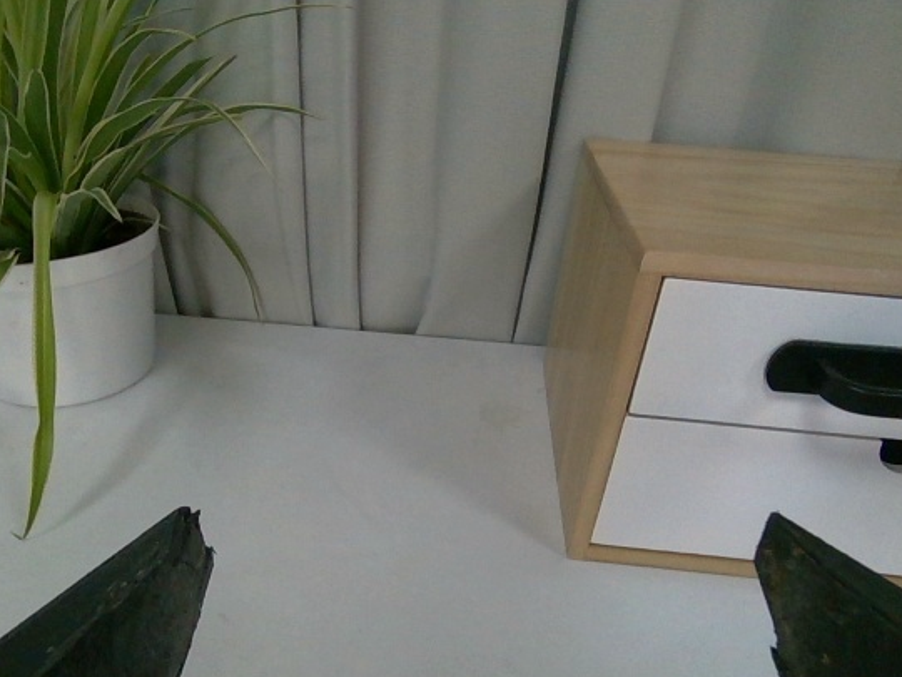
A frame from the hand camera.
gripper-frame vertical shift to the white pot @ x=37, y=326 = down by 8.8 cm
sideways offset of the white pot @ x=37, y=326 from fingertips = left by 23.5 cm
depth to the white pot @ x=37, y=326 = 40.0 cm
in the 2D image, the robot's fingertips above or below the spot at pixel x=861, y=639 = above
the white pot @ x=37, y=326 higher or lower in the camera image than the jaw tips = higher
